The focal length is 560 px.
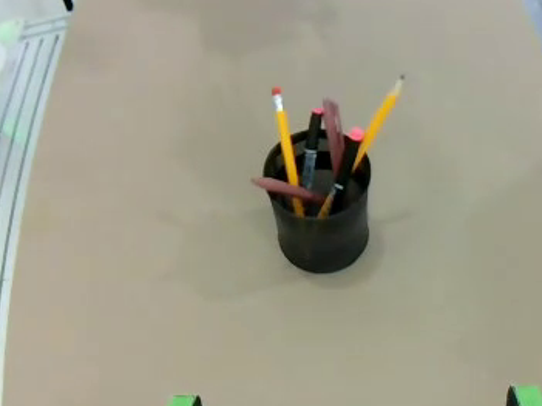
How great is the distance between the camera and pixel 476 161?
0.526 metres

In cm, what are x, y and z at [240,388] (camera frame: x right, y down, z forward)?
(-2.8, 15.1, 44.3)

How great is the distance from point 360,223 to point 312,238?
4.2 cm

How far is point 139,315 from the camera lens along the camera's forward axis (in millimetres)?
489

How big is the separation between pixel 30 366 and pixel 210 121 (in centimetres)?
30.8

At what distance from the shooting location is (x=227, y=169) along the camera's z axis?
1.833 ft

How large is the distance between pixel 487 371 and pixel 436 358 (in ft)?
0.145

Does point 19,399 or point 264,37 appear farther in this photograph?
point 264,37

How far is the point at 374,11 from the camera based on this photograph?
65.7cm

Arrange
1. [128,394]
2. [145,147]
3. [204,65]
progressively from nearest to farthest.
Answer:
[128,394]
[145,147]
[204,65]

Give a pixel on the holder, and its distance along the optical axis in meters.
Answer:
(320,212), 0.450 meters

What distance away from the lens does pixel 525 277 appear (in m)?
0.458

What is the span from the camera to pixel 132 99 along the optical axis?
62.8 cm

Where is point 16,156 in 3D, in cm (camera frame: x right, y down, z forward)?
(-38.6, -7.4, 78.9)

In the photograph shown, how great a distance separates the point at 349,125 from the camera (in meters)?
0.568

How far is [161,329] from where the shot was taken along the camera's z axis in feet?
1.571

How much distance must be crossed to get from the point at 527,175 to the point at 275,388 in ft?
1.035

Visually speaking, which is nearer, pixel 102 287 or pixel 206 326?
pixel 206 326
